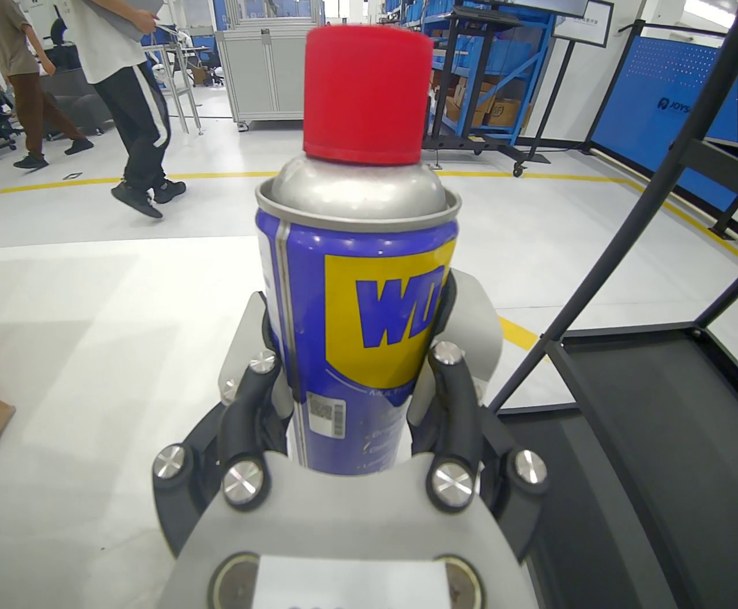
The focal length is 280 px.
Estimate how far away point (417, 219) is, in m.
0.069
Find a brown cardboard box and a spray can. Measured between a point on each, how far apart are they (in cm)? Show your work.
Brown cardboard box: at (503, 113), depth ~ 249.2 cm
Spray can: at (357, 225), depth ~ 6.6 cm
Gap across the image ~ 220.7 cm
Depth gap = 249.2 - 6.6 = 242.6 cm
Total distance = sqrt(gap across the image**2 + depth gap**2) = sqrt(220.7**2 + 242.6**2) = 328.0 cm
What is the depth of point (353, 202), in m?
0.069
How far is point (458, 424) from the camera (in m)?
0.068
